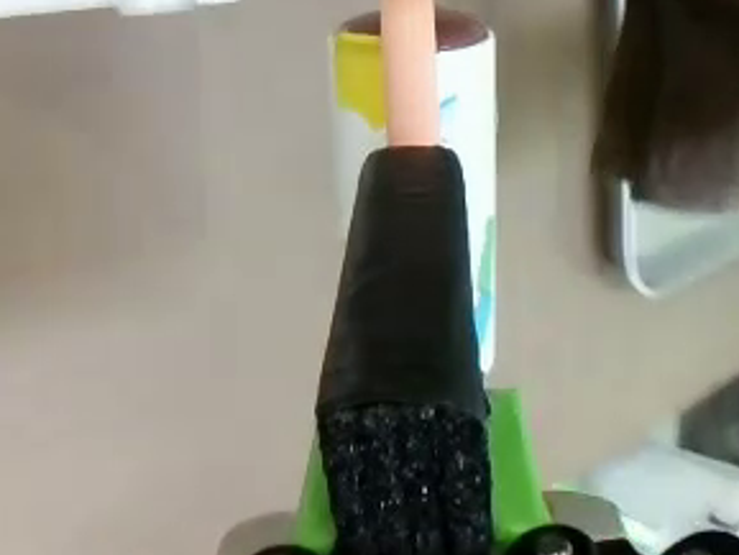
### How far off is the spot at pixel (410, 428) from whoever took this picture? No need to be exact. Say it as you would aloud.
four inches

### Which one's further back, the spot at pixel (1, 326) or the spot at pixel (328, 528)?
the spot at pixel (1, 326)

### I'd like to know the distance between the spot at pixel (139, 195) and the spot at pixel (607, 269). No need to be exact. Say it as you would aloud.
fifteen inches

### I need the actual distance from the spot at pixel (26, 464) to the spot at pixel (410, 428), not the on-screen one. No need to be exact. Say it as you would aloud.
thirteen inches

### depth of the spot at pixel (568, 198)
No need to be exact. Say it as you would aloud.
twenty-four inches

### How far is the spot at pixel (26, 464) from where the picture was taken? No need to be exact. Say it as you would aloud.
fifteen inches

### Camera-to-spot at pixel (139, 195) range? No need to be exact. Say it as you would aloud.
sixteen inches

